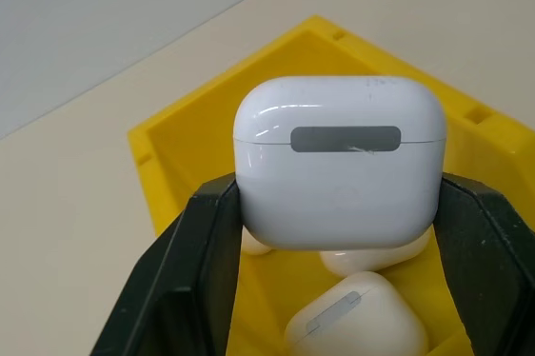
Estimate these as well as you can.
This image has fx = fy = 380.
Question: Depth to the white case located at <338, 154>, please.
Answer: About 3.3 inches.

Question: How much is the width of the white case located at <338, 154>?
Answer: Around 1.9 inches across.

